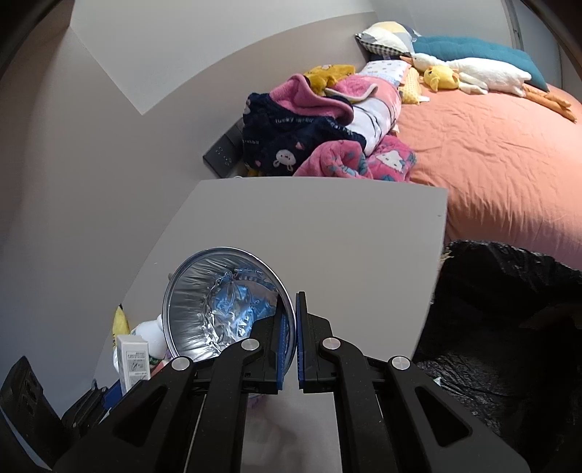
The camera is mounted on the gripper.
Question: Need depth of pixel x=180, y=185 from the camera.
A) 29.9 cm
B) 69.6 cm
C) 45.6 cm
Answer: C

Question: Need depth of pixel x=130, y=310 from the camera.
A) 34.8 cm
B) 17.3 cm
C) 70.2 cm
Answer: A

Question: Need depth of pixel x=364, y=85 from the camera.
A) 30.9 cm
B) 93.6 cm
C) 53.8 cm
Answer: C

